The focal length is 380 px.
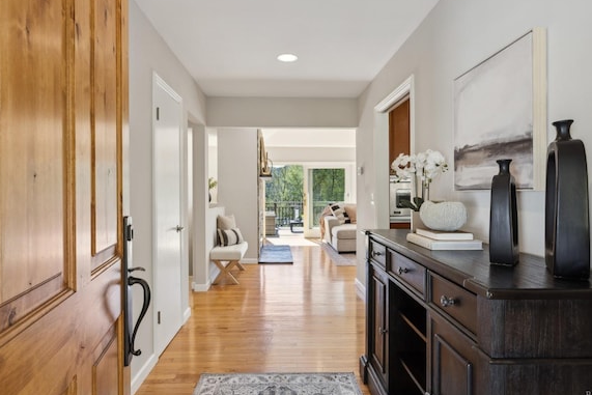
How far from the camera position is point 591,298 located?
3.19ft

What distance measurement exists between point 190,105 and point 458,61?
2.60 m

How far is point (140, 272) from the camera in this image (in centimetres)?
248

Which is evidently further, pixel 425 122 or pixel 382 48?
pixel 382 48

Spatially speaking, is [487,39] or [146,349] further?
[146,349]

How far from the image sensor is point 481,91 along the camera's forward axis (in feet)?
5.93

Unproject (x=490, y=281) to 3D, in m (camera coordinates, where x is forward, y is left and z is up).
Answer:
(1.07, -0.54, -0.23)

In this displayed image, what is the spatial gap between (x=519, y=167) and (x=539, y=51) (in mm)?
441

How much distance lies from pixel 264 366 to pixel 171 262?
1.16 m

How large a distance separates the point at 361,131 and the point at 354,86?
0.58m

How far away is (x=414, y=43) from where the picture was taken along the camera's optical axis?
9.10ft

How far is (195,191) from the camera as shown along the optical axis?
453 cm

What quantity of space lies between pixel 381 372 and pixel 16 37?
225cm

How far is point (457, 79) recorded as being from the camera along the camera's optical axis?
205 cm

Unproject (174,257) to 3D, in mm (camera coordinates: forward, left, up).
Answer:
(3299, 1057, -522)

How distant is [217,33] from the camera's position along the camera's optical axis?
111 inches

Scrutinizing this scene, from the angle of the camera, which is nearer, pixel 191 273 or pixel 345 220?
pixel 191 273

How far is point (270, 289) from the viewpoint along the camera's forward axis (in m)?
4.69

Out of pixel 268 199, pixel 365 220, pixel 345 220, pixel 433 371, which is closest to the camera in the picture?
pixel 433 371

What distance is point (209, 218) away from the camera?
4.85 metres

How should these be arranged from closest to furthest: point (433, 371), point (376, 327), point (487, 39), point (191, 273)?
point (433, 371)
point (487, 39)
point (376, 327)
point (191, 273)

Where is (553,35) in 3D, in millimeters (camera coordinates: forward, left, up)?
(1378, -932, 587)

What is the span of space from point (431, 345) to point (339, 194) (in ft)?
27.5
